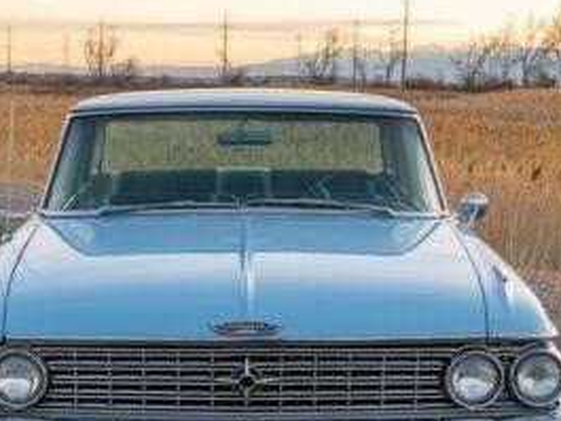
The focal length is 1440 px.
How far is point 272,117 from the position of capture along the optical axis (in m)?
6.46

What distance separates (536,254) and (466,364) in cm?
1035

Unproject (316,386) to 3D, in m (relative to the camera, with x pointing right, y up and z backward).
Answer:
(0.12, -0.56, -4.58)

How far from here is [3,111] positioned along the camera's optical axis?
51722 millimetres

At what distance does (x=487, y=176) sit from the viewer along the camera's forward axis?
19.0m

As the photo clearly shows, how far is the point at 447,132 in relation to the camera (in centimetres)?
3962

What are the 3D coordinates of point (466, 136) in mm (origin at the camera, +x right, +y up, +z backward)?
(4785, 1897, -37172)

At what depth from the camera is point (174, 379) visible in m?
4.56

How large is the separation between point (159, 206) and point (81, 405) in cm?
160

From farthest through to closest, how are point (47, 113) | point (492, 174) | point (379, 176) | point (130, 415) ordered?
1. point (47, 113)
2. point (492, 174)
3. point (379, 176)
4. point (130, 415)

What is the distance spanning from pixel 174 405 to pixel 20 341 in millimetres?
541

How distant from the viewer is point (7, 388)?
4630mm

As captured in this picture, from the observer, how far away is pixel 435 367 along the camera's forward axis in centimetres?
464

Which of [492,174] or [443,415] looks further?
[492,174]

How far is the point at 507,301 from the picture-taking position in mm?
4859

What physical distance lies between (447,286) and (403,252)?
0.49m

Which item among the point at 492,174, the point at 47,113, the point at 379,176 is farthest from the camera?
the point at 47,113

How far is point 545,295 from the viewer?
12.1 metres

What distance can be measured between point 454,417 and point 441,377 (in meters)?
0.14

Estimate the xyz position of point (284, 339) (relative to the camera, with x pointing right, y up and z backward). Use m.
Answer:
(0.01, -0.41, -4.51)

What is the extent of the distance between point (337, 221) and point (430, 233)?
1.32 ft

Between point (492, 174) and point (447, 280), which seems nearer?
point (447, 280)

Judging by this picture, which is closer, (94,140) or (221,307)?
(221,307)
